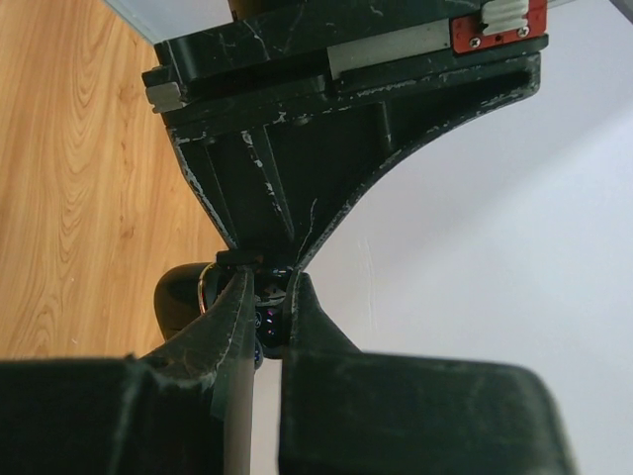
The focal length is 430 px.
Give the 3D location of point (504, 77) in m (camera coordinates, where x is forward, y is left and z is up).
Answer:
(0.106, -0.045, 0.039)

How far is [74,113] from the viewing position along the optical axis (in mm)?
460

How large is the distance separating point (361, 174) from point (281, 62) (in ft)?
0.14

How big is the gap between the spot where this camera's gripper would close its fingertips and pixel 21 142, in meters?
0.39

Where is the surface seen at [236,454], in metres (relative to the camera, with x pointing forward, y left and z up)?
(0.074, 0.014, -0.038)

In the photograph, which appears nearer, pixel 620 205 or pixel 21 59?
pixel 21 59

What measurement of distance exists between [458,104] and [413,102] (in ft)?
0.04

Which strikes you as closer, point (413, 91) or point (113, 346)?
point (413, 91)

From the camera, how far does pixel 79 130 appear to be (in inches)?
18.31

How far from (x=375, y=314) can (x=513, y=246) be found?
20.4 centimetres

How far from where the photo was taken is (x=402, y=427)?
1.21 inches

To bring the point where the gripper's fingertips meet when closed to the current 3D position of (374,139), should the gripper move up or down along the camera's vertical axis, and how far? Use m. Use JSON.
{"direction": "up", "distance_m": 0.045}

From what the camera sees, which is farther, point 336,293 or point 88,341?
point 336,293

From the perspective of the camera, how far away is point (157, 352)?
79 mm

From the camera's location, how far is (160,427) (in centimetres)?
4.3

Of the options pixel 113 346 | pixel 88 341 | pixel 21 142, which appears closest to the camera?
pixel 21 142

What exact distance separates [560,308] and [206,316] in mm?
549

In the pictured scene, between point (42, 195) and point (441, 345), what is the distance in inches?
20.10

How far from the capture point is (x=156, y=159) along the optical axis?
22.85 inches

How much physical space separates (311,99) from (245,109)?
1.8 centimetres

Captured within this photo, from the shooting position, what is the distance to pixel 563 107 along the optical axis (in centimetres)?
60.1

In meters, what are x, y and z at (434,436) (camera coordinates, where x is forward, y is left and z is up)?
(0.030, -0.008, -0.014)

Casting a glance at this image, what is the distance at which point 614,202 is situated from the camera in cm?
54.9

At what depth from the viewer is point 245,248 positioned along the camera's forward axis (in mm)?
154

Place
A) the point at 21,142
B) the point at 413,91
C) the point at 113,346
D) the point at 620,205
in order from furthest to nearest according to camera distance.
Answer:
the point at 620,205
the point at 113,346
the point at 21,142
the point at 413,91

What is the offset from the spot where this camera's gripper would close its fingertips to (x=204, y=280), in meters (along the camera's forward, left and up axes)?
(0.006, 0.024, 0.001)

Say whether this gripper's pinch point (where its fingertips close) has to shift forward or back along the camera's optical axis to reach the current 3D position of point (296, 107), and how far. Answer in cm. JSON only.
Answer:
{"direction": "back", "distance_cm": 3.9}
